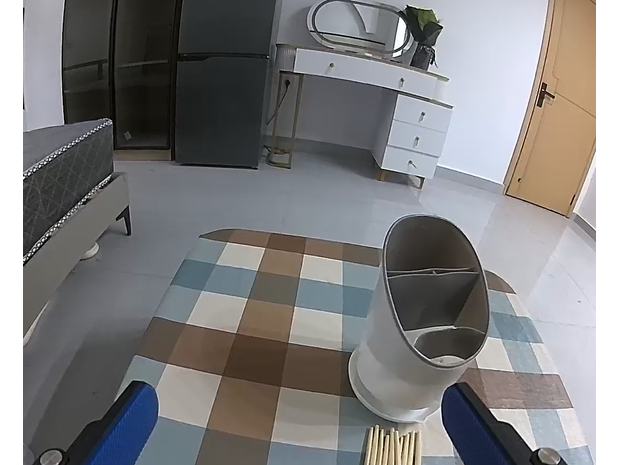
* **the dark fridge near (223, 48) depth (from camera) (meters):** 1.48
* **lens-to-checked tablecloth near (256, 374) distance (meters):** 0.32
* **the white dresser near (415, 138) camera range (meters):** 1.82
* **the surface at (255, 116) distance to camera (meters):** 1.69
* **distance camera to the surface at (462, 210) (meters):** 1.89
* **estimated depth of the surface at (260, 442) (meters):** 0.26
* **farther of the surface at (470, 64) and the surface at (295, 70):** surface at (470, 64)
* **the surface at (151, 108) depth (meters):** 1.71
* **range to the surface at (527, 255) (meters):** 1.56
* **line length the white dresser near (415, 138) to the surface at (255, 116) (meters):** 0.89
